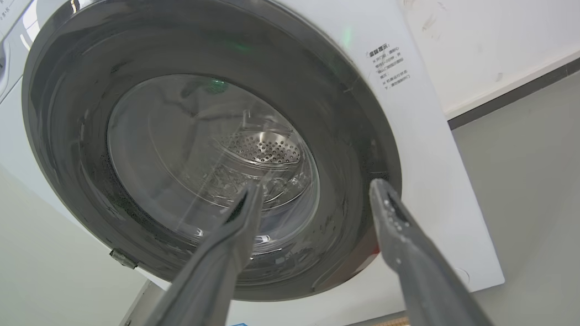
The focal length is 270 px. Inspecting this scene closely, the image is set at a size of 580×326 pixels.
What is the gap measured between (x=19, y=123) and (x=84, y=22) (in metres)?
0.249

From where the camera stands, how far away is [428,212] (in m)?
0.388

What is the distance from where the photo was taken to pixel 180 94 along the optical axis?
37.4 centimetres

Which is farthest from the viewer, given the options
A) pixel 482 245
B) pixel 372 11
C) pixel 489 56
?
pixel 489 56

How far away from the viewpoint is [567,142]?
0.615 metres

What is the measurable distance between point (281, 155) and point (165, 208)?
21.9cm

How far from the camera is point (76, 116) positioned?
35.6cm

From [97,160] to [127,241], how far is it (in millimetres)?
155

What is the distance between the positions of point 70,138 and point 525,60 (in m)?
1.120

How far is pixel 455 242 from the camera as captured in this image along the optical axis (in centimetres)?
41.5

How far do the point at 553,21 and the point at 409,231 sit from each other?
103.2cm

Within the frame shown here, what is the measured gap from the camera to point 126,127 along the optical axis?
0.389 m

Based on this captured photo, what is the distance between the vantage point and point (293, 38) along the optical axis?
23.8 centimetres

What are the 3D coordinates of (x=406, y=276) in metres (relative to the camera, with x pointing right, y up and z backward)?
(0.033, -0.033, -0.075)

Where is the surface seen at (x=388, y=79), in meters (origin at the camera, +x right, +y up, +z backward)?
(0.108, 0.093, -0.297)

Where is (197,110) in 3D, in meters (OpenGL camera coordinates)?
(-0.133, 0.076, -0.401)

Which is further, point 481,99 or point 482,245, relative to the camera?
point 481,99

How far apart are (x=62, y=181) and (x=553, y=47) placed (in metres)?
1.218

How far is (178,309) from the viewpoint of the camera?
0.063m

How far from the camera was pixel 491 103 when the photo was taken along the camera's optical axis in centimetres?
85.8

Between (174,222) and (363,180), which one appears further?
(174,222)

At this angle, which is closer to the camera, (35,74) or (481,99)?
(35,74)

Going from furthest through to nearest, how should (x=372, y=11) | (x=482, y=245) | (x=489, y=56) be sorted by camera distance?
(x=489, y=56) > (x=482, y=245) > (x=372, y=11)
